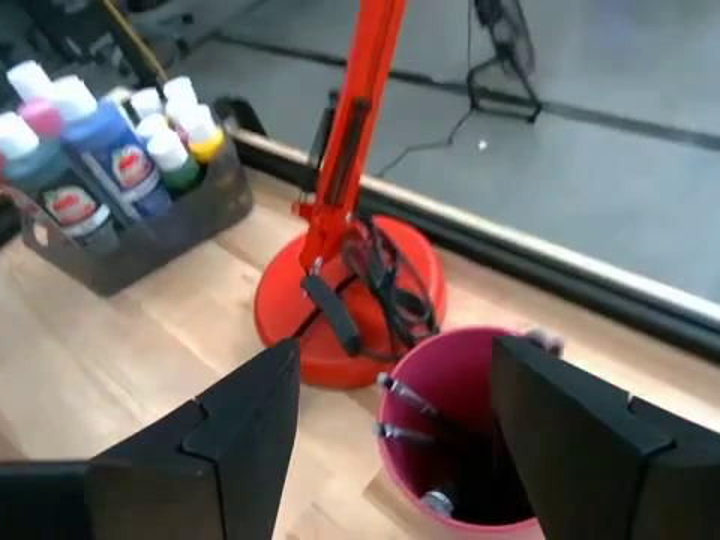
How far is the grey bin at 153,239 laterally from where the fingertips are (cm)? Answer in JSON. Use signs: + is right.
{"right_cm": -19.7}

On which side, left or right, of the fingers is the dark red cup at 470,449? Answer in JSON.
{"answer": "right"}

Tell me how much farther the gripper must advance to line up with the grey bin at 153,239. Answer in cm. Answer in JSON.
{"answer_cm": 32.8}

In the eye-in-hand camera, how far vertically is the dark red cup at 470,449 from the gripper's approach line (cm)? Answer in JSON. Use signs: + is up.
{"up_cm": -10.0}

How far is the dark red cup at 470,449 in front of your fingers, counting only the gripper's forward direction (cm)? Answer in JSON.
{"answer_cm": 8.5}

